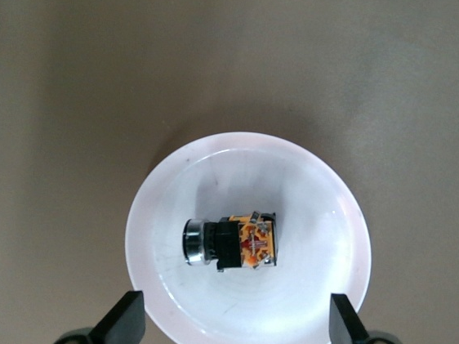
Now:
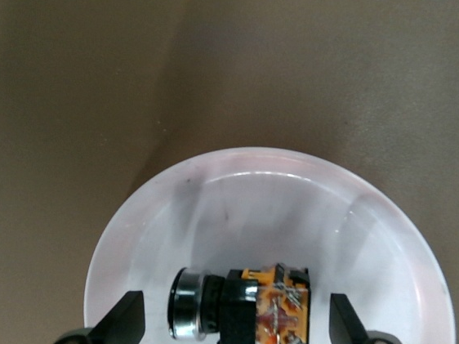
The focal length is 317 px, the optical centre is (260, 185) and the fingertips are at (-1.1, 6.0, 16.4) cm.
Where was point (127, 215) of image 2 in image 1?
[148, 187]
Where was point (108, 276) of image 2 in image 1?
[139, 231]
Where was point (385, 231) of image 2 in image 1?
[322, 183]
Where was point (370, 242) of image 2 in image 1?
[313, 190]
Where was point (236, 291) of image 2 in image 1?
[226, 229]
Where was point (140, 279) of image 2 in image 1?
[161, 231]
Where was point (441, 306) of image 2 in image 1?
[359, 226]
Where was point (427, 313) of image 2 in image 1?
[352, 232]
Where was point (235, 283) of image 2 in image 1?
[225, 224]
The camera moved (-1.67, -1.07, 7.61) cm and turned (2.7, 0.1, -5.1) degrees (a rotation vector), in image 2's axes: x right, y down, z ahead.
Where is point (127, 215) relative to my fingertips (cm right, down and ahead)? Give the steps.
In image 1: (148, 187)
Lens distortion: small
Corrected for the turn = (148, 187) rotated by (-2.7, -0.1, 5.1) degrees = (147, 192)
Parallax in y = 192 - 215 = -23 px
Pixels from centre = 192 - 185 = 7 px
Depth = (focal length * move down - pixels from centre * move ahead) / parallax = (317 * (-1.07) - 7 * 7.61) / (-23) = (-339.19 - 53.27) / (-23) = -392.46 / (-23) = 17.1 cm
Right of the camera = (x - centre x) * depth / focal length = (127 - 260) * 17.1 / 317 = -7.2 cm
Down from the camera = (y - centre y) * depth / focal length = (215 - 185) * 17.1 / 317 = 1.6 cm
From the fingertips = (right, down, depth) - fingertips = (-7.2, 1.6, 17.1) - (-1.1, 6.0, 16.4) = (-6.1, -4.4, 0.7) cm
Would closing now pinch that exact spot? no
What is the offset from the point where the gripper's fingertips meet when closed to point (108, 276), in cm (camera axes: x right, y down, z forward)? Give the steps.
In image 1: (139, 231)
Lens distortion: small
Corrected for the turn = (139, 231) rotated by (-2.7, -0.1, 5.1) degrees = (133, 235)
Parallax in y = 235 - 276 = -41 px
Pixels from centre = 235 - 185 = 50 px
Depth = (focal length * move down - pixels from centre * move ahead) / parallax = (317 * (-1.07) - 50 * 7.61) / (-41) = (-339.19 - 380.5) / (-41) = -719.69 / (-41) = 17.6 cm
Right of the camera = (x - centre x) * depth / focal length = (108 - 260) * 17.6 / 317 = -8.4 cm
Down from the camera = (y - centre y) * depth / focal length = (276 - 185) * 17.6 / 317 = 5.1 cm
From the fingertips = (right, down, depth) - fingertips = (-8.4, 5.1, 17.6) - (-1.1, 6.0, 16.4) = (-7.3, -0.9, 1.2) cm
Would closing now pinch that exact spot? no
